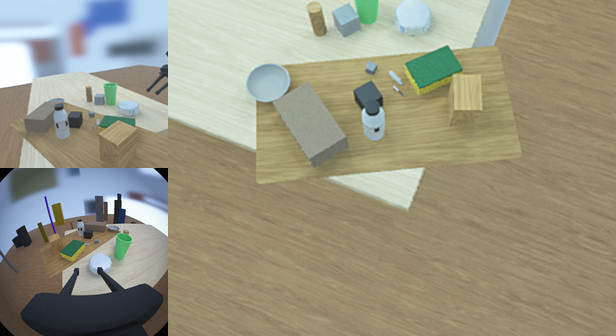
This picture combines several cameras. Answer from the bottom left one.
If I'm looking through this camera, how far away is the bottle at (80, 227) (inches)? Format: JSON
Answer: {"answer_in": 17}
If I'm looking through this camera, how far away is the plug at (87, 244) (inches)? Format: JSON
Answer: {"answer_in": 15}
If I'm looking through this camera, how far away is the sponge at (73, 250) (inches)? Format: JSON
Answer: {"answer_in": 12}
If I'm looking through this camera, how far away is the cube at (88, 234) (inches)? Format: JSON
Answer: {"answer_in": 16}
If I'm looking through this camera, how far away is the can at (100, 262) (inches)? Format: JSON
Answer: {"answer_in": 9}
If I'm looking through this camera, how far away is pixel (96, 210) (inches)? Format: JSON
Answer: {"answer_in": 63}
